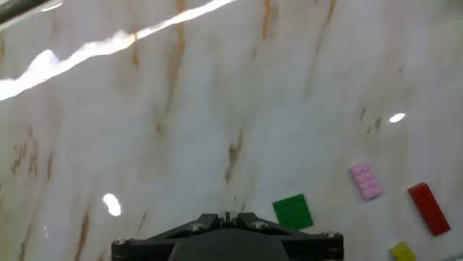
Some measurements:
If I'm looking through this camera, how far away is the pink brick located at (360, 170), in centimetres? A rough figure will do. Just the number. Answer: 31
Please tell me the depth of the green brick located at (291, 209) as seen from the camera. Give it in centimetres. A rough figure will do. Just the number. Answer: 33
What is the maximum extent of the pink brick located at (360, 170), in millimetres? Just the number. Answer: 34
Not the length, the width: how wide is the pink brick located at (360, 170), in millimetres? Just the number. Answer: 16
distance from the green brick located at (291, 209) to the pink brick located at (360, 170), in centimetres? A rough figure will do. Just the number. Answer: 8
